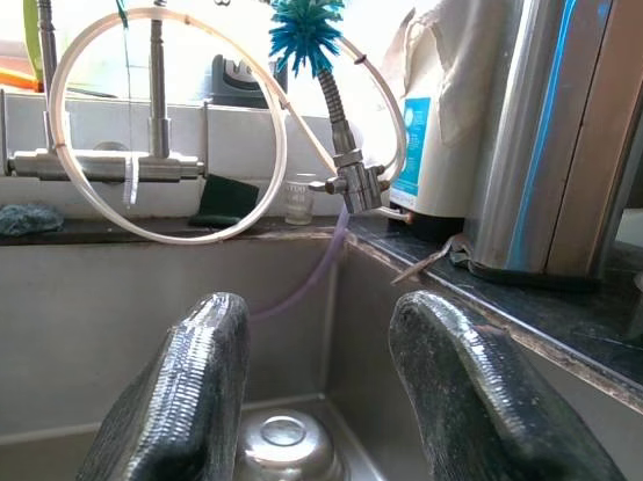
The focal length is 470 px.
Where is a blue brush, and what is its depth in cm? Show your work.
Pixel: (304, 34)
Endpoints: (270, 34), (335, 39)
Size in pixels = sqrt((335 - 270)^2 + (39 - 34)^2) = 65 px
True size: about 5.0 cm
Distance = focal length * true size / size in pixels = 470 * 5.0 / 65 = 36.2 cm
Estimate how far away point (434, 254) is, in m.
0.443
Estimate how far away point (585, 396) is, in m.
0.267
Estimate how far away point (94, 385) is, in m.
0.513
